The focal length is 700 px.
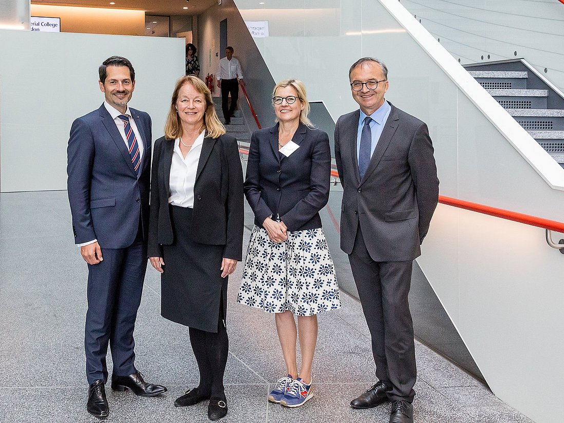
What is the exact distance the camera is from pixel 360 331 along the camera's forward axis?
16.1ft

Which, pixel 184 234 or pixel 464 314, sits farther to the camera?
pixel 464 314

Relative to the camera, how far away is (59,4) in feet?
64.5

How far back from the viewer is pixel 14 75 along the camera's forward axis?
13916 millimetres

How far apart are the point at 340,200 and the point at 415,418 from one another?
2.77 m

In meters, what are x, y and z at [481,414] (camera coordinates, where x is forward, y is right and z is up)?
(3.40, 0.95, -0.97)

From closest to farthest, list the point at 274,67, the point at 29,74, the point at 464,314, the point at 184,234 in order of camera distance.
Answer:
the point at 184,234, the point at 464,314, the point at 274,67, the point at 29,74

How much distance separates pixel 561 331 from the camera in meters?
3.10

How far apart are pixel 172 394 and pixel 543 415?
1791 millimetres

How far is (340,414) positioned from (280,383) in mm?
356

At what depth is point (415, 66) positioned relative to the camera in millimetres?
4340

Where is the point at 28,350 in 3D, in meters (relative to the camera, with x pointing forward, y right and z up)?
(4.29, -1.58, -0.87)

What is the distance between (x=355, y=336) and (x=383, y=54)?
6.36ft

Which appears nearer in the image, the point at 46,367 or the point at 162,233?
the point at 162,233

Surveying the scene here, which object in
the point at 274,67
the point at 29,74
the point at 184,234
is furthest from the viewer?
the point at 29,74

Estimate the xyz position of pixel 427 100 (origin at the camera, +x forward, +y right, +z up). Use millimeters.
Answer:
(4225, 871, 664)

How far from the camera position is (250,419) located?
329 cm

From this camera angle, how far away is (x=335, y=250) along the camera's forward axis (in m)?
6.23

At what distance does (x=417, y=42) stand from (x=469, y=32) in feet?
12.9

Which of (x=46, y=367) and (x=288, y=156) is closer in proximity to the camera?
(x=288, y=156)

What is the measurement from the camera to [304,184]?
11.1 ft

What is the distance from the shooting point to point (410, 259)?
329 cm

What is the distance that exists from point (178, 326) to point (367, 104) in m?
2.40
